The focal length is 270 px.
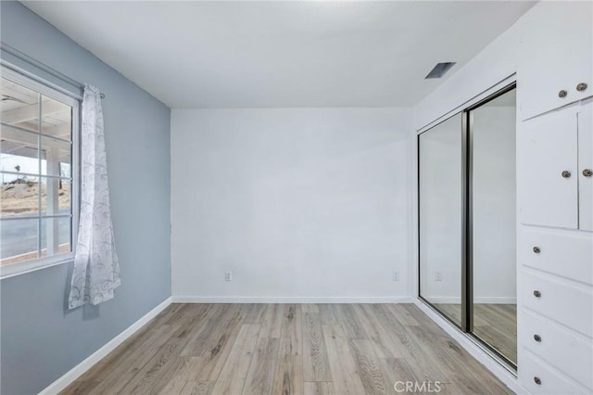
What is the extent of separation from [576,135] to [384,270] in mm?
2514

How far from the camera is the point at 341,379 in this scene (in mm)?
2021

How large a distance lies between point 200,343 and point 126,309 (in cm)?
83

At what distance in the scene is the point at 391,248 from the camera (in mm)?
3580

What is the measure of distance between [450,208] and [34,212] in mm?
3837

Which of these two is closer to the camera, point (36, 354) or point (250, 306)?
point (36, 354)

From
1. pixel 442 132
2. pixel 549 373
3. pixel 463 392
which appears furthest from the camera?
pixel 442 132

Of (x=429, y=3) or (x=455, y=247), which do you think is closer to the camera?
(x=429, y=3)

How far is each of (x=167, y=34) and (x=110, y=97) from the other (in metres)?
0.95

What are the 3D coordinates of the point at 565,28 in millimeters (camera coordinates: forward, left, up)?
(1501, -1502, 943)

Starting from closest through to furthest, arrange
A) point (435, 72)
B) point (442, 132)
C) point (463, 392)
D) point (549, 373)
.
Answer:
point (549, 373), point (463, 392), point (435, 72), point (442, 132)

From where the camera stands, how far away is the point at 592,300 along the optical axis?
1.37 meters

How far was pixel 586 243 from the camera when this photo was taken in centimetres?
140

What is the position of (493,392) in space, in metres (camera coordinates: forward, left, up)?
(1.89, -1.38, -1.37)

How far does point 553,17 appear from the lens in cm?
157

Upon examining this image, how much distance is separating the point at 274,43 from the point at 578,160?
6.72ft

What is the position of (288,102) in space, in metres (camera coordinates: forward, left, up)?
(3.40, 0.10, 1.20)

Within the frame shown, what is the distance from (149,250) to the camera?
10.2 ft

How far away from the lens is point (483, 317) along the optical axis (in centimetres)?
286

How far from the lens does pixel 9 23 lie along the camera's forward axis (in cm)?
158

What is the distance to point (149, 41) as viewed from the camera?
2051mm

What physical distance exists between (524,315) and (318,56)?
7.98ft
